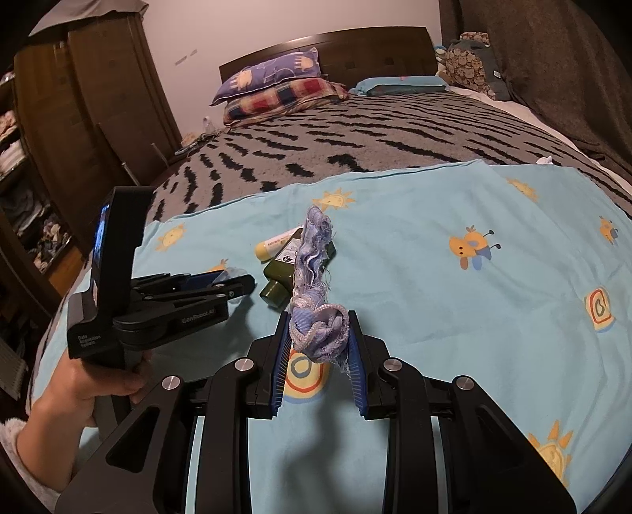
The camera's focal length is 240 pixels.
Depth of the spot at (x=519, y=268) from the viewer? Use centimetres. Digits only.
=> 15.7
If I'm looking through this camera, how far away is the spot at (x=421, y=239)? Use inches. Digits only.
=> 8.6
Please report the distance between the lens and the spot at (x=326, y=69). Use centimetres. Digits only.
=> 120.4
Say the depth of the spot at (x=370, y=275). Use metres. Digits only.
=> 0.203
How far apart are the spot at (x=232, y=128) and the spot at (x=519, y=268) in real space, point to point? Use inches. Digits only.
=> 55.4
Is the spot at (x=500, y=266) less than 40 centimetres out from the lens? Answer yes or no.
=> Yes
